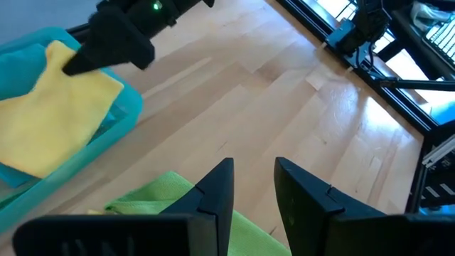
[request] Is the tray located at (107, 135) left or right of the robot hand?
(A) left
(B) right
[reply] (A)
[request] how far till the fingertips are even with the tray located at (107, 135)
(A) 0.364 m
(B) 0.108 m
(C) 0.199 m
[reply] (C)
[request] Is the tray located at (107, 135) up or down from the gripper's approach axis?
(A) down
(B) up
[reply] (A)
